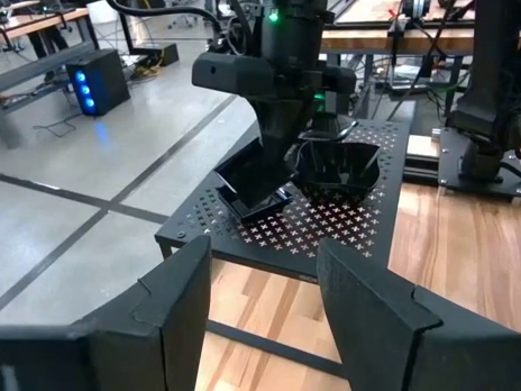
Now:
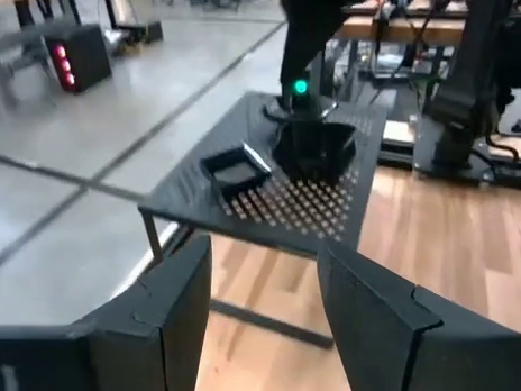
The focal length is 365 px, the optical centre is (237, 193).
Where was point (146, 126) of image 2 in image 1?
[164, 147]
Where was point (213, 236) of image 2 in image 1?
[231, 263]
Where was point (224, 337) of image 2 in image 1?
[247, 368]
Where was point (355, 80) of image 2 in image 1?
[371, 93]
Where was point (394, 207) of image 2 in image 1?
[422, 226]
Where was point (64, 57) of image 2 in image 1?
[84, 82]
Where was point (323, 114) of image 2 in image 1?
[342, 133]
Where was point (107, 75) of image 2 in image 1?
[125, 98]
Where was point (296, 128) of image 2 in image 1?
[315, 148]
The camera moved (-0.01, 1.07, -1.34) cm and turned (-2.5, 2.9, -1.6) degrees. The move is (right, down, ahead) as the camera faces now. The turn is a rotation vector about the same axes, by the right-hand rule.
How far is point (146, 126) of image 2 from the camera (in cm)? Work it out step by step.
In image 1: (164, 147)
Lens distortion: small
With the camera's turn undone = (164, 147) rotated by (2.5, -2.9, 1.6) degrees = (146, 128)
Disparity in y = 128 - 126 = 2 px, too small to triangulate
Depth ≈ 273.9 cm
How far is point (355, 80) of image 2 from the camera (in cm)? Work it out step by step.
In image 1: (371, 93)
Lens distortion: small
With the camera's turn undone = (371, 93) rotated by (2.5, -2.9, 1.6) degrees = (355, 81)
Disparity in y = 81 - 80 = 1 px, too small to triangulate
Depth ≈ 279.6 cm
